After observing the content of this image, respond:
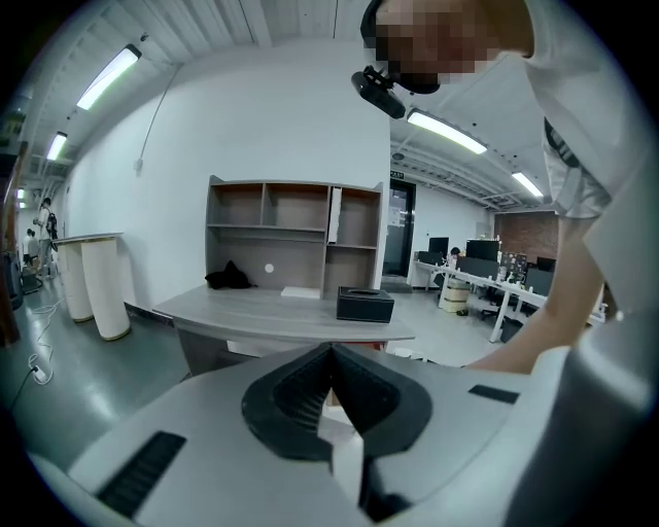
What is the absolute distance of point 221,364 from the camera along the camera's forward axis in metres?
0.70

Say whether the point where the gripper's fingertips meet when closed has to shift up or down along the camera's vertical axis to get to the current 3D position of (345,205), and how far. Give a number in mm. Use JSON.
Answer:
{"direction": "up", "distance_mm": 381}

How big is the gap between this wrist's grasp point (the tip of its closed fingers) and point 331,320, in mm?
461

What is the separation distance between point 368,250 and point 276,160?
75.5cm

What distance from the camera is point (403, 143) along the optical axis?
2.07m

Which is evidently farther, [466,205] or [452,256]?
[466,205]

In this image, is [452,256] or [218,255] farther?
[452,256]

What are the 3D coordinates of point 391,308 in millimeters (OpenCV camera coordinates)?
(229, 162, 534)

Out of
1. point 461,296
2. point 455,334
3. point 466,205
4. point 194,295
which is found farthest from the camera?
point 466,205

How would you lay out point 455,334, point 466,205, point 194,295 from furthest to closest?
point 466,205, point 455,334, point 194,295

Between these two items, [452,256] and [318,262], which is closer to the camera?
[318,262]

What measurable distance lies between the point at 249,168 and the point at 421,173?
4.17 m

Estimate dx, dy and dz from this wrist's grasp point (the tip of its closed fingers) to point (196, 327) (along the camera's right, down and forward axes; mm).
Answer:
(-502, 183, 337)

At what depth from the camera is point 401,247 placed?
408.4cm

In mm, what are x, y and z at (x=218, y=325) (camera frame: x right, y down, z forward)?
(-352, 197, 414)

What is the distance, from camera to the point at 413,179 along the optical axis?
3657 mm

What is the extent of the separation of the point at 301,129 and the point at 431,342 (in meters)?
2.70

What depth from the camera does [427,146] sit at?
219.4cm

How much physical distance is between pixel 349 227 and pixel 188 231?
41.04 inches

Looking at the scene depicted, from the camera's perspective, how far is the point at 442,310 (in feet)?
9.27

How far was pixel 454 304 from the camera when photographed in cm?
267.1

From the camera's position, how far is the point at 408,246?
401.7cm

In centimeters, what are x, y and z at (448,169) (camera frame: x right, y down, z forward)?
(251.9, -201.7, 249.7)

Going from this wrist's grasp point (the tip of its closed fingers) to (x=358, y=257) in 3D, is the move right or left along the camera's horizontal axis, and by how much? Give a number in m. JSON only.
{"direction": "right", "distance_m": 0.160}

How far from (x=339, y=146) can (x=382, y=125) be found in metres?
0.35

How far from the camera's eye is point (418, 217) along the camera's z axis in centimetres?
377.7

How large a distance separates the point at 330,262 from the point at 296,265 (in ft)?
0.63
